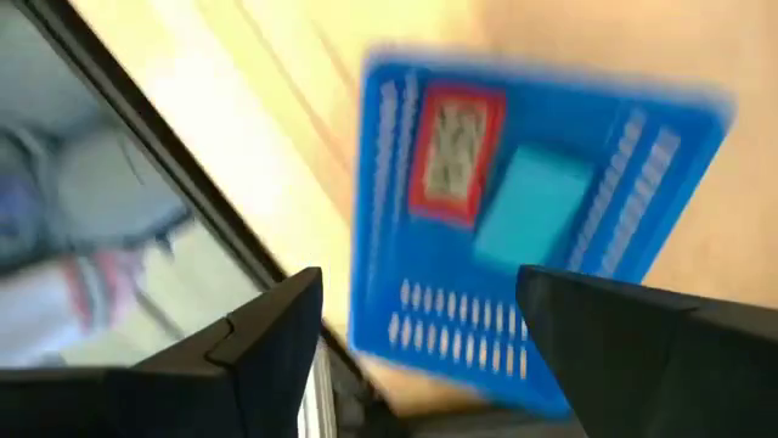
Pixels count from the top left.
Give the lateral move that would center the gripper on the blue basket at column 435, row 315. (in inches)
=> Roughly 0.7 inches to the right.
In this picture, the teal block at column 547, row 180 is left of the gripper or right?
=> Should be right.
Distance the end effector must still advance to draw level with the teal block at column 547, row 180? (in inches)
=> 2.9 inches more.
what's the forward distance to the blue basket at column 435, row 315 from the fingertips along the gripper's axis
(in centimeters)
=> The blue basket at column 435, row 315 is 9.6 centimeters ahead.
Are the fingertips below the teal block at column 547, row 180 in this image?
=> Yes.
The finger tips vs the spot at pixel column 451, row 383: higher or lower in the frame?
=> In the frame, the finger tips appear higher than the spot at pixel column 451, row 383.
